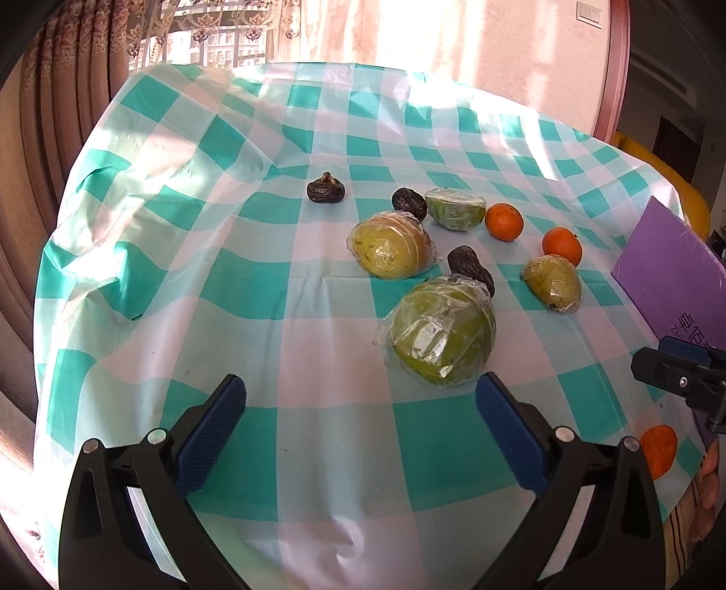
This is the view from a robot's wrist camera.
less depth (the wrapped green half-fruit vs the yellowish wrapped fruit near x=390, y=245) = yellowish wrapped fruit
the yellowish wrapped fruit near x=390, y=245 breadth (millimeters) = 56
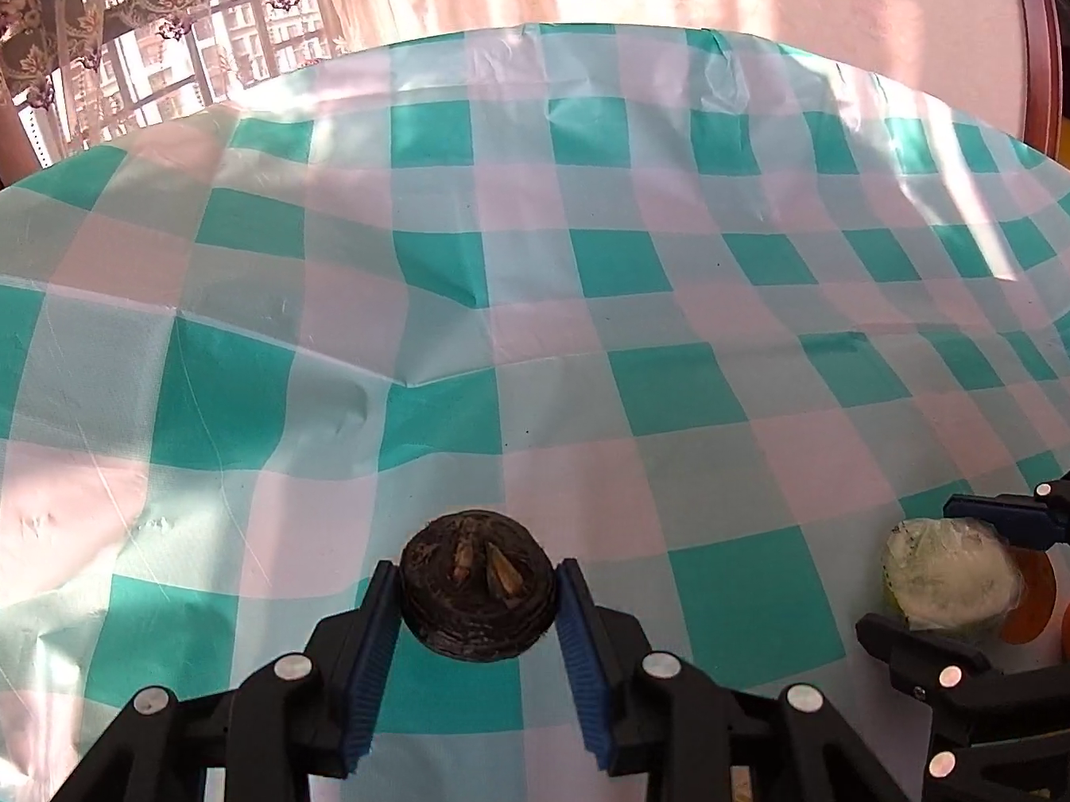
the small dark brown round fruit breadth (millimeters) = 36
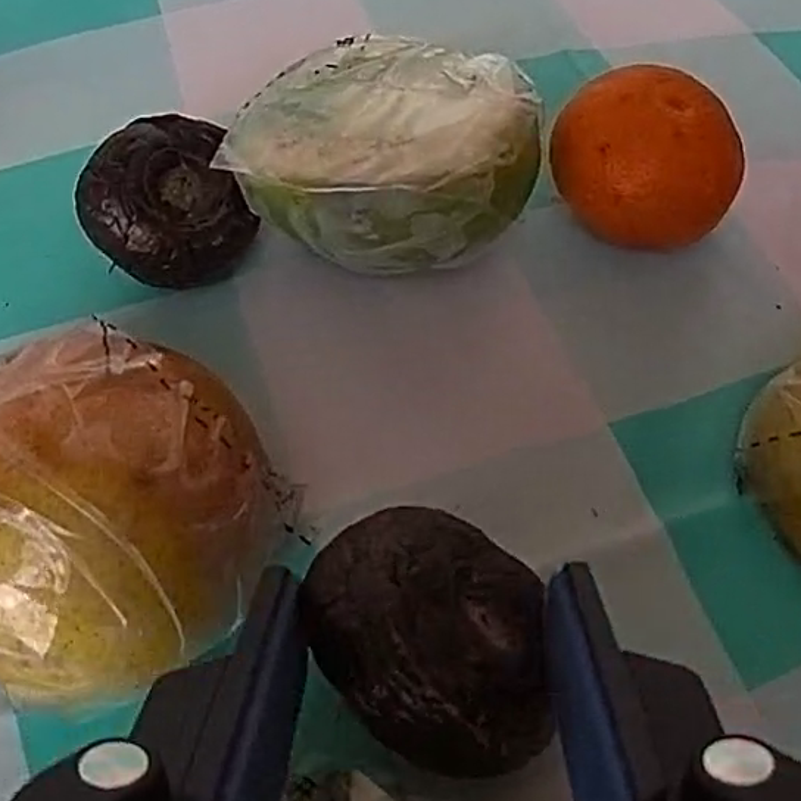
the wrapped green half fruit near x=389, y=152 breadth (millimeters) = 59
